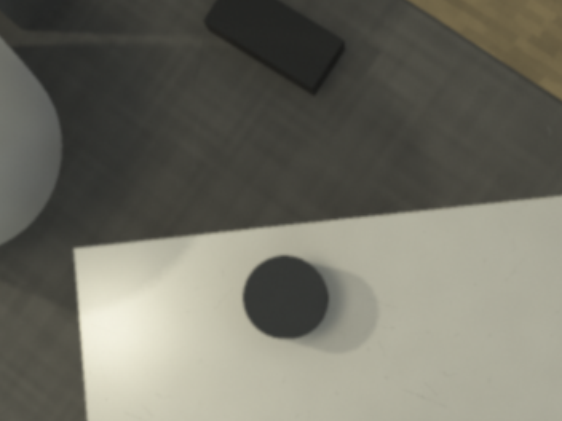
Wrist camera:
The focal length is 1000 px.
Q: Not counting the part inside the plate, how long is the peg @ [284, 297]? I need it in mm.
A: 13
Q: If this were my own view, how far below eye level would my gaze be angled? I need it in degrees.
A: 81
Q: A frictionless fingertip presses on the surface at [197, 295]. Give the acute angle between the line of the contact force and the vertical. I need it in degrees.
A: 0
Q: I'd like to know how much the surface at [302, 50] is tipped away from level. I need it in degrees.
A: 0
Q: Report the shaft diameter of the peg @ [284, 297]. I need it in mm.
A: 26
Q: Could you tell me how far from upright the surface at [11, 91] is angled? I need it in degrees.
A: 3
